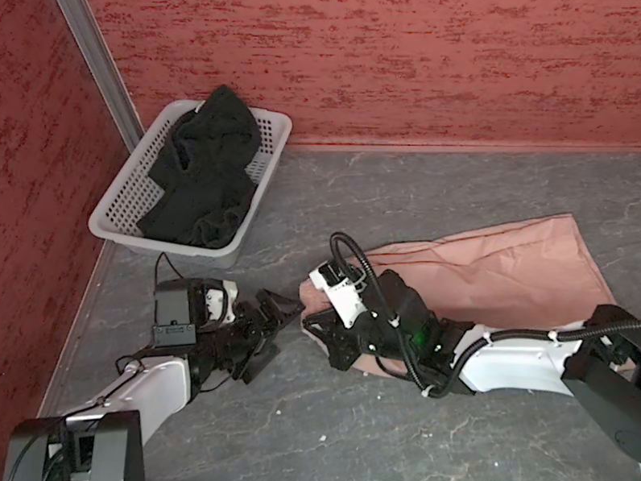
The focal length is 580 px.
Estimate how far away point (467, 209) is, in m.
1.138
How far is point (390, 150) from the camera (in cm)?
124.7
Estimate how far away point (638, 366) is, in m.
0.554
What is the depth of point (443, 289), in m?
0.961
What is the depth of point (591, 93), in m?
1.157
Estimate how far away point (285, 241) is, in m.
1.093
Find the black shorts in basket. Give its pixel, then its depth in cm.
(214, 144), 110.8 cm
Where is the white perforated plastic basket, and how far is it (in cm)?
(272, 127), 116.3 cm
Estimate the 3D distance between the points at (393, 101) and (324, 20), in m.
0.226
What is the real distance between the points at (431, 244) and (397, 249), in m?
0.062
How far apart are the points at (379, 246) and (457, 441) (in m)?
0.351
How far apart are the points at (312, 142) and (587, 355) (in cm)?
86.7
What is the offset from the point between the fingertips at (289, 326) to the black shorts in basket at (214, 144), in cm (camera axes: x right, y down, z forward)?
-17.8, -30.5, 19.8
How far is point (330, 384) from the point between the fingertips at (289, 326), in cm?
11.1
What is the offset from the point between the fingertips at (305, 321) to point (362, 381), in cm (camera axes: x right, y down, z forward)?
8.3, 10.3, 4.6
